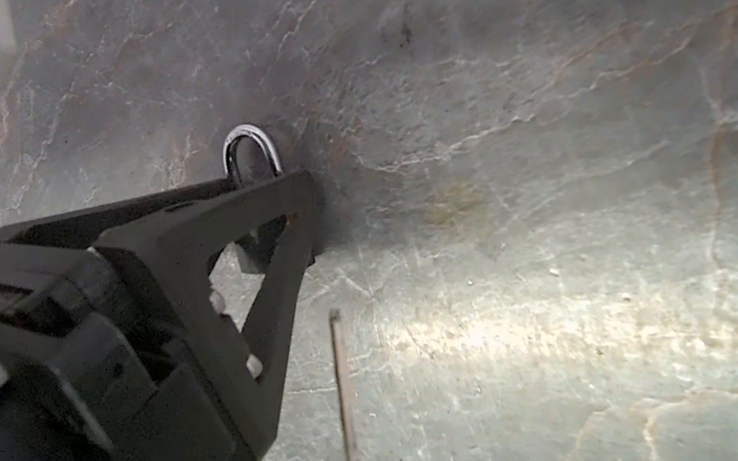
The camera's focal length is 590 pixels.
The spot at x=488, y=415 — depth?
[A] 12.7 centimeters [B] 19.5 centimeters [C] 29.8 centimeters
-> [B] 19.5 centimeters
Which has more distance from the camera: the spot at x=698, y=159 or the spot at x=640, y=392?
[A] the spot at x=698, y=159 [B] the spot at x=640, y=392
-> [B] the spot at x=640, y=392
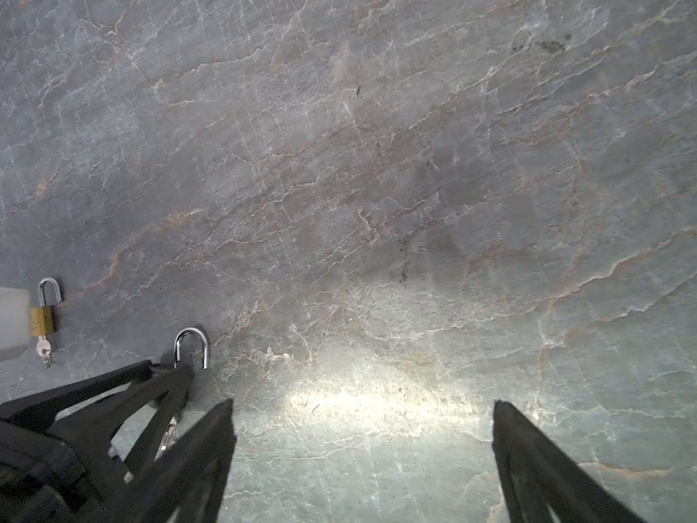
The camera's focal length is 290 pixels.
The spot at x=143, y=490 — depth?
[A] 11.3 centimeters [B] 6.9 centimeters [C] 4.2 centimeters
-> [B] 6.9 centimeters
